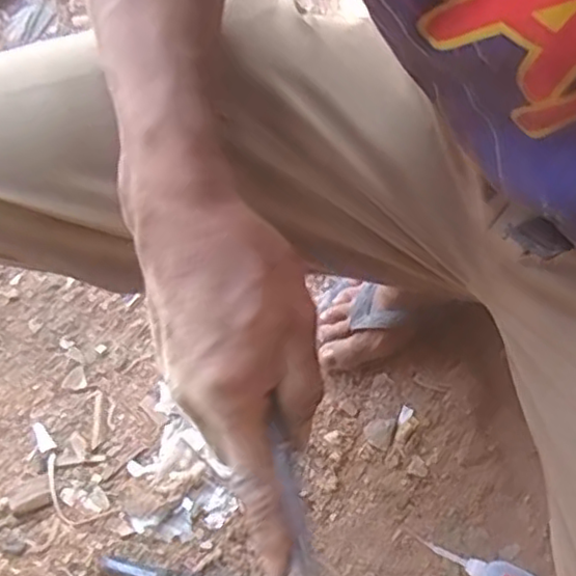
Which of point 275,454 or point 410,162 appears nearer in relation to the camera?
point 275,454

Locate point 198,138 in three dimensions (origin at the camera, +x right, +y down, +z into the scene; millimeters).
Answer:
(-36, -63, 314)

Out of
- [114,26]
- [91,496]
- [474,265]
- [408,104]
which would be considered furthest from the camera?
[91,496]

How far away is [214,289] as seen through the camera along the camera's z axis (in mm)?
309

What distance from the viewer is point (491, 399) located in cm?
65.6

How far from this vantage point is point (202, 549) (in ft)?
2.14

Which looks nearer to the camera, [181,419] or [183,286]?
[183,286]

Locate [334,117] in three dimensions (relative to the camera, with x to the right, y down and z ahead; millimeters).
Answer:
(30, -101, 430)

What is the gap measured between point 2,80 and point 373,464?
44.0cm

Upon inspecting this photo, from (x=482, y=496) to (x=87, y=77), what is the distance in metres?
0.47

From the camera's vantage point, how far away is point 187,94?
1.046 feet

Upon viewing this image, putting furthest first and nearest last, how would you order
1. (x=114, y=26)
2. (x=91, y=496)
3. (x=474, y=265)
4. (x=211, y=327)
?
(x=91, y=496) > (x=474, y=265) > (x=114, y=26) > (x=211, y=327)

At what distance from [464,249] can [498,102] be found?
13.2 cm

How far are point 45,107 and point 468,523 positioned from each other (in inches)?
18.80

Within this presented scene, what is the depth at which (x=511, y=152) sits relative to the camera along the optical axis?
31.6 centimetres

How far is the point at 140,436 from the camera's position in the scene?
2.346 ft

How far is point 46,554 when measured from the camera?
67.4cm

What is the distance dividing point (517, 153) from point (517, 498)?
416mm

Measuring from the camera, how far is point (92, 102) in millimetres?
413

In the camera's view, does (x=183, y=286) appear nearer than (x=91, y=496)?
Yes

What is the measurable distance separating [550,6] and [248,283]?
0.16m

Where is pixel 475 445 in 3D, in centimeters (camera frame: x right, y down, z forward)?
(18.1, 15.2, 64.2)

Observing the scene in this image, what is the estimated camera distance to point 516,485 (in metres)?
0.62
